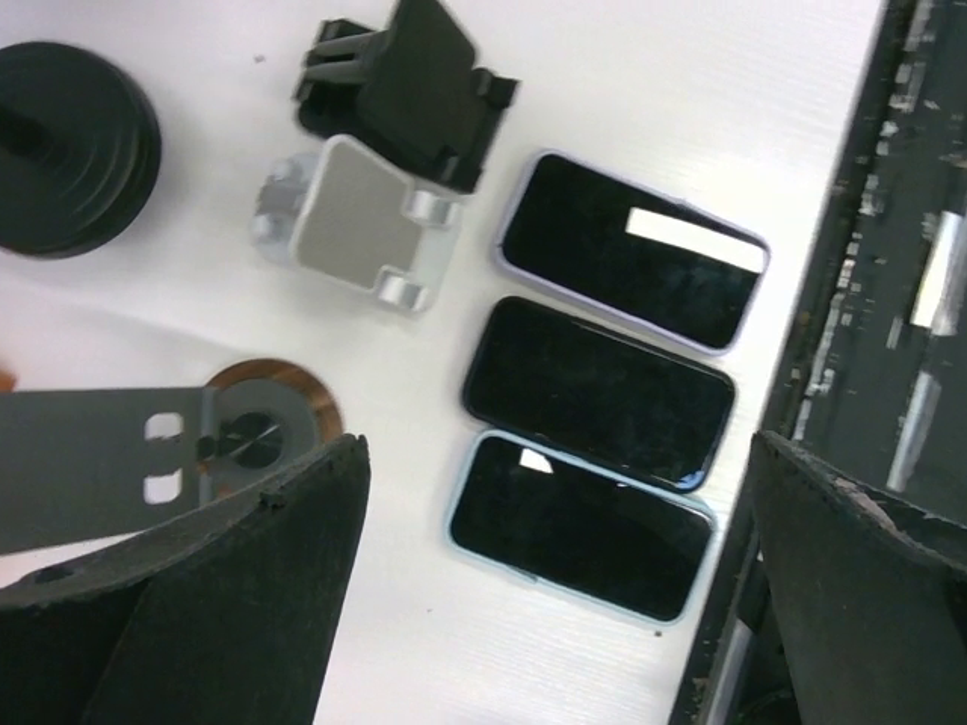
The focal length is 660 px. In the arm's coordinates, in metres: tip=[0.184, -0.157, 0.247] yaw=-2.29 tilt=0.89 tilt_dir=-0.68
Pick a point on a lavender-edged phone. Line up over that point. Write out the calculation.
Lavender-edged phone: pixel (600, 240)
Spot straight below the gripper: (576, 401)
Error right in the picture ≈ 0.015 m
Error up in the picture ≈ 0.092 m
Picture right, in the arm's axes = (cos(yaw), sin(yaw)) = (cos(-2.29), sin(-2.29)) = (-0.659, -0.752)
Picture up, in the arm's axes = (-sin(yaw), cos(yaw)) = (0.752, -0.659)
Move = error right × picture right + error up × picture up = 0.015 × (-0.659, -0.752) + 0.092 × (0.752, -0.659) = (0.059, -0.072) m
Goal = tip + move = (0.184, -0.157) + (0.059, -0.072) = (0.243, -0.229) m
Length of the move = √(0.059² + (-0.072)²) = 0.093 m
Lined up before the move (within 0.02 m)? 0.093 ≥ 0.02, so no
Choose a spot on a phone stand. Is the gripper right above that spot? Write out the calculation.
Phone stand: pixel (396, 91)
Spot straight below the gripper: (576, 401)
Error right in the picture ≈ -0.081 m
Error up in the picture ≈ 0.149 m
Picture right, in the arm's axes = (cos(yaw), sin(yaw)) = (cos(-2.29), sin(-2.29)) = (-0.659, -0.752)
Picture up, in the arm's axes = (-sin(yaw), cos(yaw)) = (0.752, -0.659)
Move = error right × picture right + error up × picture up = -0.081 × (-0.659, -0.752) + 0.149 × (0.752, -0.659) = (0.165, -0.037) m
Goal = tip + move = (0.184, -0.157) + (0.165, -0.037) = (0.349, -0.194) m
Length of the move = √(0.165² + (-0.037)²) = 0.169 m
Lined up (within 0.02 m)? 0.169 ≥ 0.02, so no
